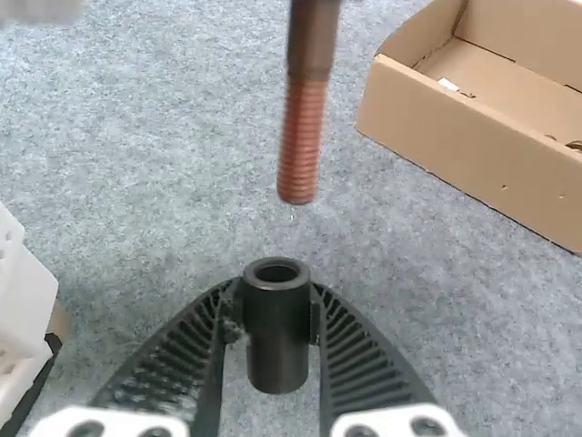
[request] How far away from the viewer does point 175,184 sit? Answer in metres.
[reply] Approximately 0.283 meters.
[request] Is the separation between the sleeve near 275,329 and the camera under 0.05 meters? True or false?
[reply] False.
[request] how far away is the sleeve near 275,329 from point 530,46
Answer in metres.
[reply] Approximately 0.386 meters.
